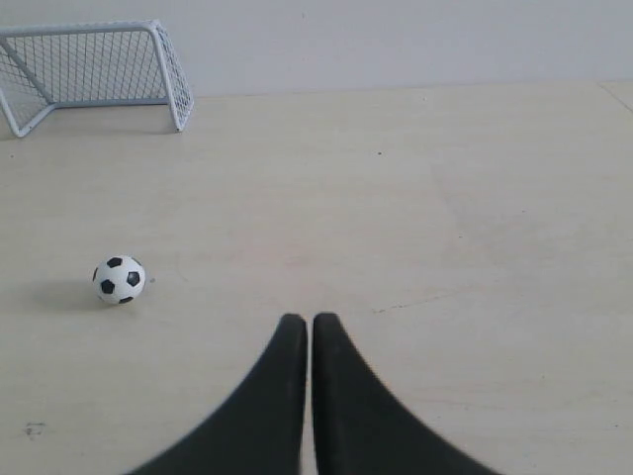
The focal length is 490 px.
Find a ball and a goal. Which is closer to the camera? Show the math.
Ball: pixel (120, 280), depth: about 34.3 cm
Goal: pixel (94, 67), depth: about 61.8 cm
Comparison: 34.3 < 61.8
Answer: ball
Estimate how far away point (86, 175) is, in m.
0.513
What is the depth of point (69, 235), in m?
0.432
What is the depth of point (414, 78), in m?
0.643
